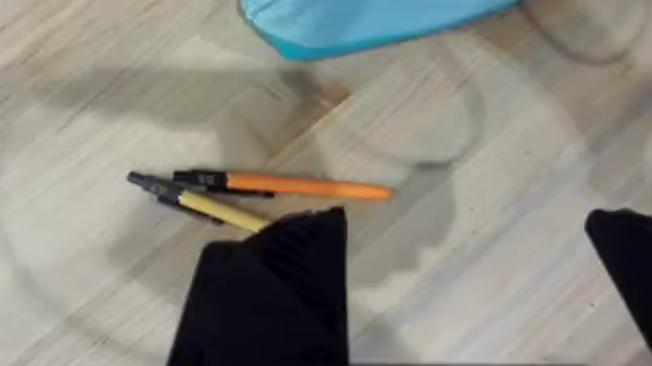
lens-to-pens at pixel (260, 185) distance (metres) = 0.34
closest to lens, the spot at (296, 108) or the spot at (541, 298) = spot at (296, 108)
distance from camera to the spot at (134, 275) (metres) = 0.34
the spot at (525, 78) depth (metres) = 0.39
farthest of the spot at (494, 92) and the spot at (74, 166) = spot at (494, 92)
